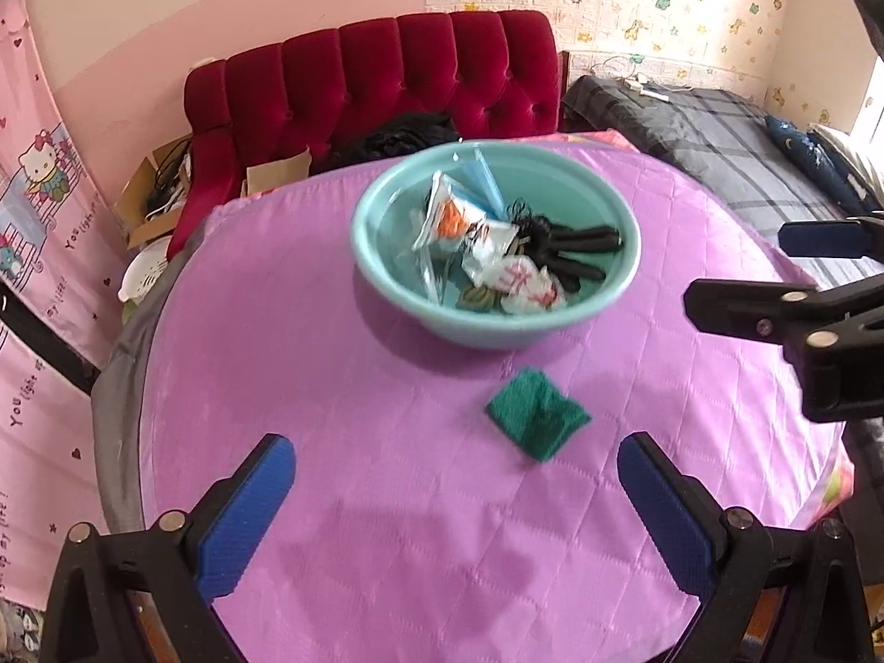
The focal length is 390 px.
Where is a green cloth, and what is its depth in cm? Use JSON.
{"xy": [538, 414], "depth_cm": 32.3}
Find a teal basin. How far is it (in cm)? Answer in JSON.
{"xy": [624, 274], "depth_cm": 29.5}
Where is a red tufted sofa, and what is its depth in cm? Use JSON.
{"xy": [373, 79], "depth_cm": 99.0}
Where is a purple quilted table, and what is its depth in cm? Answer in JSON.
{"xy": [310, 369], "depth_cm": 35.8}
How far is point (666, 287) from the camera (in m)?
0.401
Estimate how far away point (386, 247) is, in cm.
37.0
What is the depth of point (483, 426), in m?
0.327
